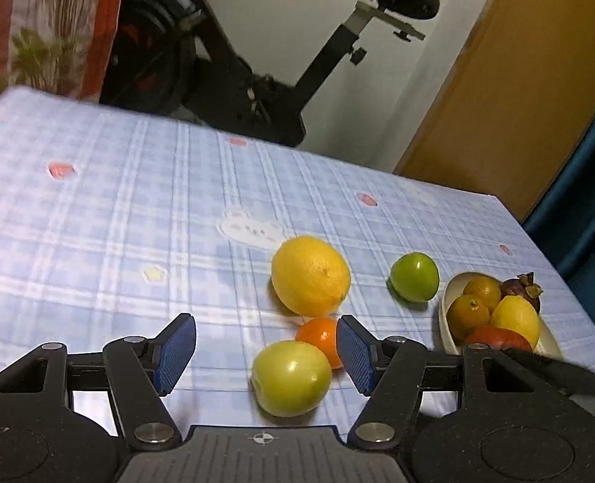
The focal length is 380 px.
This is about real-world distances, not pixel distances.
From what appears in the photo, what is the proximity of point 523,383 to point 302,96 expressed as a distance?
1038 mm

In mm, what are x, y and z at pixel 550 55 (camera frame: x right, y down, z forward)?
(491, -343, 526)

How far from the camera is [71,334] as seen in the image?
190 mm

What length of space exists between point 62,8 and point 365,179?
80.1 centimetres

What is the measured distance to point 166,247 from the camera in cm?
27.5

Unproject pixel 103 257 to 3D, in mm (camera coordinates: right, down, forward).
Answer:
(-138, 12, 241)

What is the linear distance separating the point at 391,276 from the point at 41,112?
1.374 feet

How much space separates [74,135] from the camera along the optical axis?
12.93 inches

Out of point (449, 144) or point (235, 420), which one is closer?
point (235, 420)

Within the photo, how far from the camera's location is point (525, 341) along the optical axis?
258mm

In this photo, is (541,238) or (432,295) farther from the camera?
(541,238)

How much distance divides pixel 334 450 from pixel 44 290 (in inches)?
8.68

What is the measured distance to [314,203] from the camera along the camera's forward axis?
1.323ft

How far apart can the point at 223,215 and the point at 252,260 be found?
55mm

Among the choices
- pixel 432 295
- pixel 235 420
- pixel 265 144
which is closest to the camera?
pixel 235 420

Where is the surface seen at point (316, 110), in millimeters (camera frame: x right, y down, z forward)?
(74, -473, 1297)

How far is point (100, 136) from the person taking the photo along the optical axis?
344 millimetres

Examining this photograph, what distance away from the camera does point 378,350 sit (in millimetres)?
109

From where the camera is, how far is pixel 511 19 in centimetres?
51.5

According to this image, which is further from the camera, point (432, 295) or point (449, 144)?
point (449, 144)

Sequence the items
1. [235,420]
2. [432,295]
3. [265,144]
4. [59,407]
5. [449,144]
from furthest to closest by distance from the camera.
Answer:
1. [449,144]
2. [265,144]
3. [432,295]
4. [235,420]
5. [59,407]

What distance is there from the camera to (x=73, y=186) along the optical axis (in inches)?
10.91

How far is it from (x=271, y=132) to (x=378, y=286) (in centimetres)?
85.2
